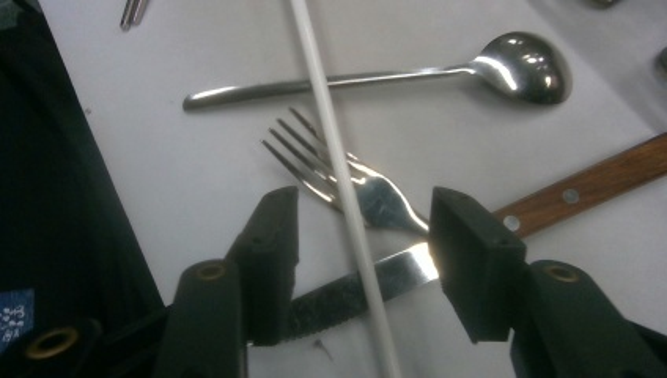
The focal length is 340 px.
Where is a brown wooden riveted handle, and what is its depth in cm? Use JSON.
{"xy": [637, 166], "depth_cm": 13.8}
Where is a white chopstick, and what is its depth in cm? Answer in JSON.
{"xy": [309, 43], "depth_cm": 16.9}
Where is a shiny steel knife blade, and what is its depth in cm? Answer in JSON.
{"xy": [334, 303], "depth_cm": 12.6}
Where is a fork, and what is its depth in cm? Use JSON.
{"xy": [387, 211], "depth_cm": 14.2}
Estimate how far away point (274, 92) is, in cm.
15.9
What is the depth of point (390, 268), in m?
0.130
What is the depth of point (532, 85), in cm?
15.2
